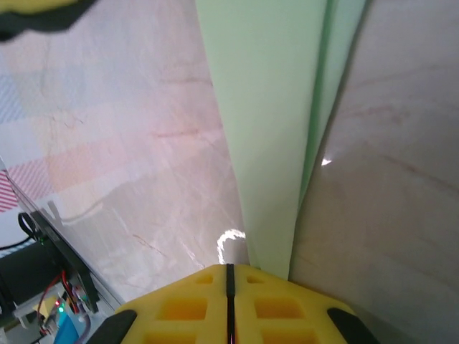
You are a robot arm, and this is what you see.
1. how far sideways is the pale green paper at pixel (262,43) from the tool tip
Right 0.6 cm
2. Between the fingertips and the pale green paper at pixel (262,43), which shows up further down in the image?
The fingertips
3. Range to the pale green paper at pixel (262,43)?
5.7 cm
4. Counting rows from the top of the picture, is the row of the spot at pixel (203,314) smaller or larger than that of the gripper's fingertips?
Larger
